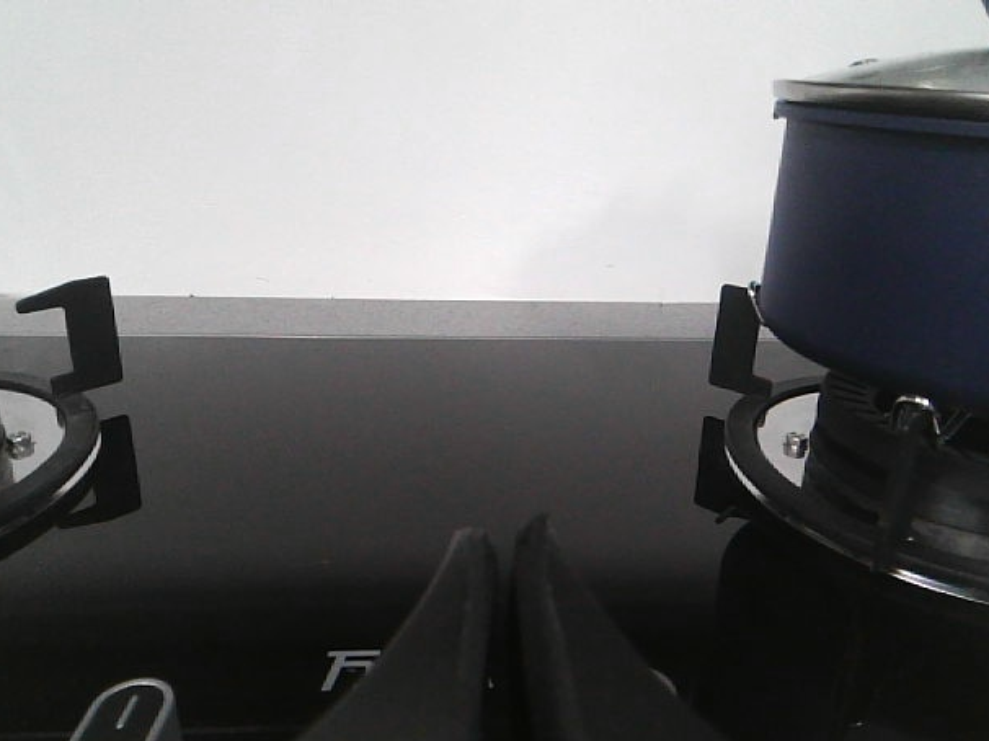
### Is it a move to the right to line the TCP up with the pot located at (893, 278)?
Yes

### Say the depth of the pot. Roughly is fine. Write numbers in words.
Two hundred forty-six millimetres

